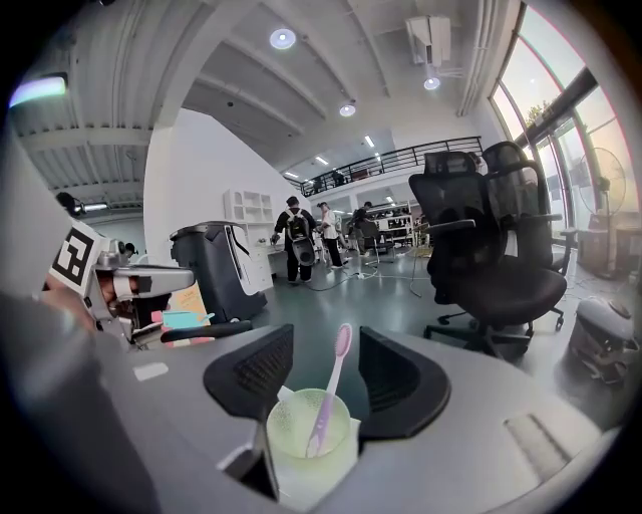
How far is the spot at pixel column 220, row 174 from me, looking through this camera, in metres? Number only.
2.290

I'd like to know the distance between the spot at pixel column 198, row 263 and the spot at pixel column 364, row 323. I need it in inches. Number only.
58.1

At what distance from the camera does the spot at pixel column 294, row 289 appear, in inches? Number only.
89.7

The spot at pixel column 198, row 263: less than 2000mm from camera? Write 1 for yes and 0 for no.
1

